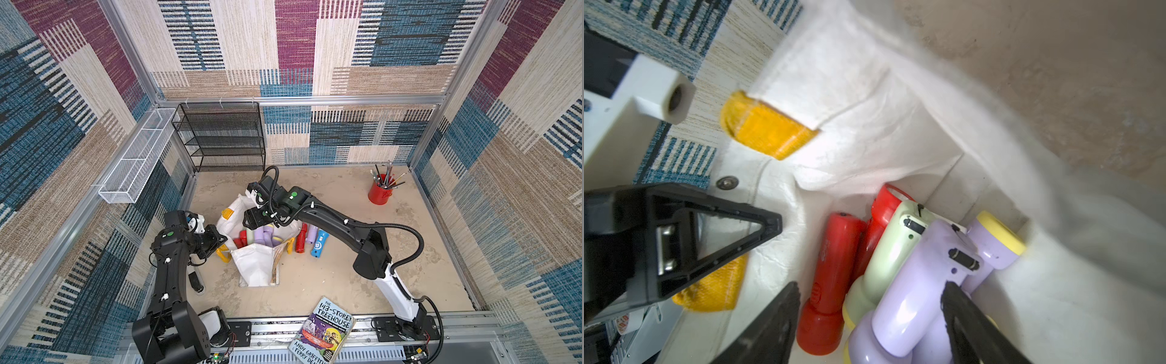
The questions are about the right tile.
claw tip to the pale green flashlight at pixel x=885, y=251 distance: 0.077 m.
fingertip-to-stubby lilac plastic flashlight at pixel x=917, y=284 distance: 0.046 m.
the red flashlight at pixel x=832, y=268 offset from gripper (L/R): 0.039 m to the left.
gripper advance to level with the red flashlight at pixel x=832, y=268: 0.078 m.
